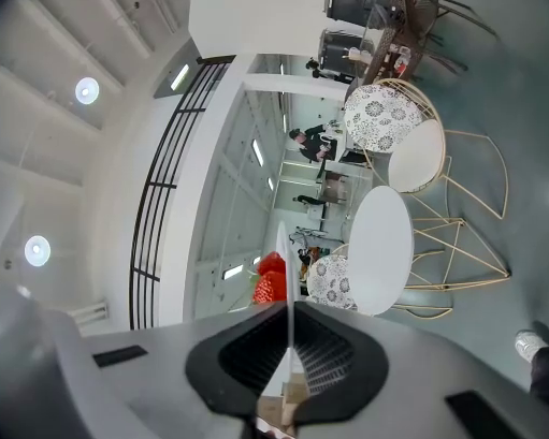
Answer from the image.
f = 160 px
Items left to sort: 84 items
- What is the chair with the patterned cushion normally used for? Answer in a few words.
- Sitting on
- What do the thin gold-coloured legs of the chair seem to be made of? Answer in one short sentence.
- They seem to be made of metal.
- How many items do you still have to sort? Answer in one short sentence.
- I still have 84 items to sort.
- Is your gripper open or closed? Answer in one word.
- Closed
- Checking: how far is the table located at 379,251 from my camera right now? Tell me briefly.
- In this image, the depth of the table located at 379,251 is roughly 0.51 m.
